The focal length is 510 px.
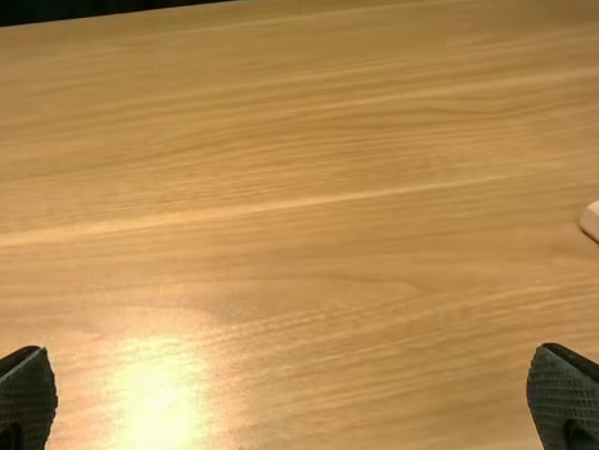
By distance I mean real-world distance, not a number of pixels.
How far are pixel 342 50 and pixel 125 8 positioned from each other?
29.4 cm

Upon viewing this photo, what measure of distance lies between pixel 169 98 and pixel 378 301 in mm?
260

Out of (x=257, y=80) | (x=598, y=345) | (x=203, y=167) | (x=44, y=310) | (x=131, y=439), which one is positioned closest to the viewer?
(x=131, y=439)

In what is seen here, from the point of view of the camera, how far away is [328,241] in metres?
0.292

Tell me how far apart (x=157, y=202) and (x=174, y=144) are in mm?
64

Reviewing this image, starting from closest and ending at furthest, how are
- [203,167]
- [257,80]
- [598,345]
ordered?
[598,345] → [203,167] → [257,80]

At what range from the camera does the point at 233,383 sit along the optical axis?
231 mm

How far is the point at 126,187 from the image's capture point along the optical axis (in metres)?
0.335

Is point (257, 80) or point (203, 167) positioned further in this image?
point (257, 80)

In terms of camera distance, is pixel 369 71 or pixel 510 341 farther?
pixel 369 71

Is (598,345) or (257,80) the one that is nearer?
(598,345)

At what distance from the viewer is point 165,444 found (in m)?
0.213

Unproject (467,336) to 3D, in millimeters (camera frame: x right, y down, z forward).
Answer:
(80, 53, 244)

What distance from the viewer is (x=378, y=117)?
38.0 cm

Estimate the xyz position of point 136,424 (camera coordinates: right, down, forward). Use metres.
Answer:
(-0.071, 0.087, 0.219)

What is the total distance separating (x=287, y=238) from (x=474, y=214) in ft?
0.370

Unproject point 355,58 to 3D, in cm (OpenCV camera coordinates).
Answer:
(5.0, -15.0, 44.8)

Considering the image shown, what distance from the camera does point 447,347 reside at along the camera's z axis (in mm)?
240

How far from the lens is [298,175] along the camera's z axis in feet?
1.098

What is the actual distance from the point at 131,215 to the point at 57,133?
0.129 meters

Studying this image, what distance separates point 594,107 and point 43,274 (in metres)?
0.396

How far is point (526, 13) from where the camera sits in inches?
19.82

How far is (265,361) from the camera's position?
23.9 centimetres
